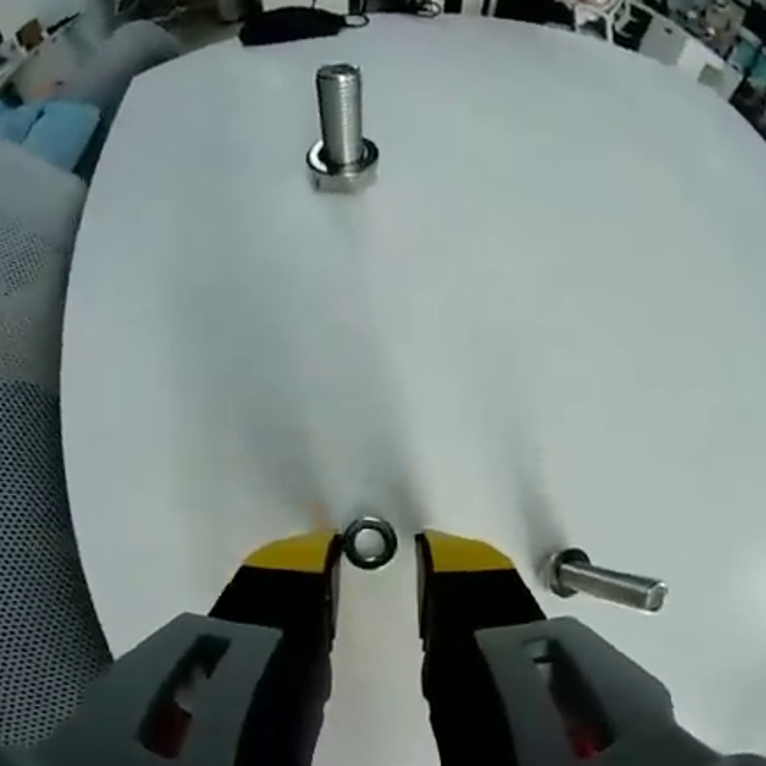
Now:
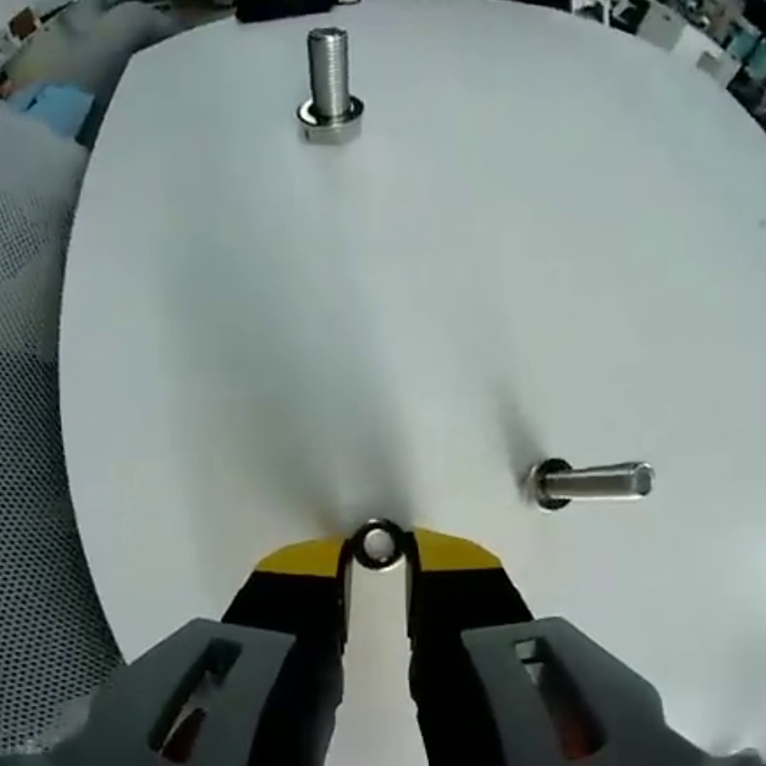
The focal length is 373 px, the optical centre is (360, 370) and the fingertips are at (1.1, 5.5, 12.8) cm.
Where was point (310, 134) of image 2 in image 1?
[320, 182]
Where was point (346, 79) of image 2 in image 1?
[360, 123]
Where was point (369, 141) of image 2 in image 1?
[383, 186]
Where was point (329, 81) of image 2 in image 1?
[341, 126]
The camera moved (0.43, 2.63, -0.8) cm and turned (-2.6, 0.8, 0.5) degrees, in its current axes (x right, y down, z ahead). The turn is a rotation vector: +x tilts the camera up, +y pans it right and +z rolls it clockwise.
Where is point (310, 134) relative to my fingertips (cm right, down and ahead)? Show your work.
Match in image 1: (320, 182)
Lens distortion: too large to triangulate
Depth by eye ≈ 17.0 cm
Right of the camera ≈ -2.7 cm
Down from the camera ≈ -12.8 cm
From the fingertips = (right, down, depth) − fingertips = (-2.7, -12.8, 17.0) − (1.1, 5.5, 12.8) = (-3.8, -18.3, 4.2) cm
If I closed now, would that point be between the fingertips? no
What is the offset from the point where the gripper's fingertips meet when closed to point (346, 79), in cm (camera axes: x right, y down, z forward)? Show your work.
Match in image 1: (360, 123)
Lens distortion: too large to triangulate
Depth by eye ≈ 14.4 cm
Right of the camera ≈ -0.7 cm
Down from the camera ≈ -14.6 cm
From the fingertips = (right, down, depth) − fingertips = (-0.7, -14.6, 14.4) − (1.1, 5.5, 12.8) = (-1.8, -20.1, 1.6) cm
If I closed now, would that point be between the fingertips? no
